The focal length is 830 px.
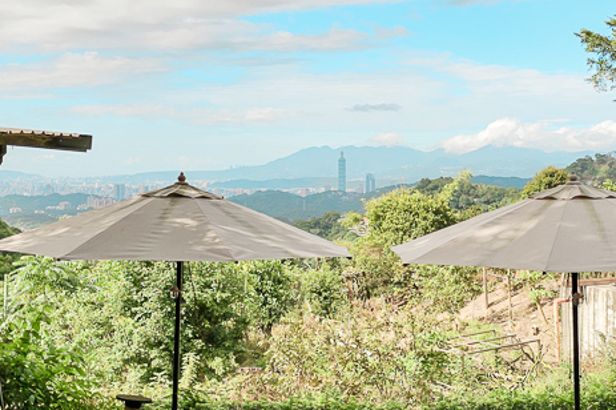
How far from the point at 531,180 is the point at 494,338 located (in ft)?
47.8

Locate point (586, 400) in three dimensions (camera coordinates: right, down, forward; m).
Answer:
(2.38, 1.66, 6.79)

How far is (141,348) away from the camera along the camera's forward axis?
1141 centimetres

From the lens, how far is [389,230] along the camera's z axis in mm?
22728

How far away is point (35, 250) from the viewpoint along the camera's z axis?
4950 millimetres

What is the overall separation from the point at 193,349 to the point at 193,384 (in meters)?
2.10

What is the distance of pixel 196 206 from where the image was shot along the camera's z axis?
528cm

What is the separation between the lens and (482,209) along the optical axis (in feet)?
94.8

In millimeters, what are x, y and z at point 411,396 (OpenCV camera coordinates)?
(1077, 1982, 8391)

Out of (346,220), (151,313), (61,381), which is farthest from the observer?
(346,220)

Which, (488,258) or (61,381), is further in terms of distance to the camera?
(61,381)

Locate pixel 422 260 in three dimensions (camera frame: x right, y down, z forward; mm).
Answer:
(655, 317, 4662)

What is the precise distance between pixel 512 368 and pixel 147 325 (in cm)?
500

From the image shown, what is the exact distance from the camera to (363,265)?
64.8 ft

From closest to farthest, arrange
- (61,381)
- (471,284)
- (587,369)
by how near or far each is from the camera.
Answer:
1. (61,381)
2. (587,369)
3. (471,284)

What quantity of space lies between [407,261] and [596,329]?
12.3 m

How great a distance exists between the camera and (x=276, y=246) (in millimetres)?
4986

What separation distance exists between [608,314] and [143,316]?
30.6 ft

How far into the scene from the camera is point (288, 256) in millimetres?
4921

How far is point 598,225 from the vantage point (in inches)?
175

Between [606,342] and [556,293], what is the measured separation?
9.20 metres

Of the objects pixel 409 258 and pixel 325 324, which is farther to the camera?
pixel 325 324

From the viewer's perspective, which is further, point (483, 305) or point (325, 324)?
point (483, 305)
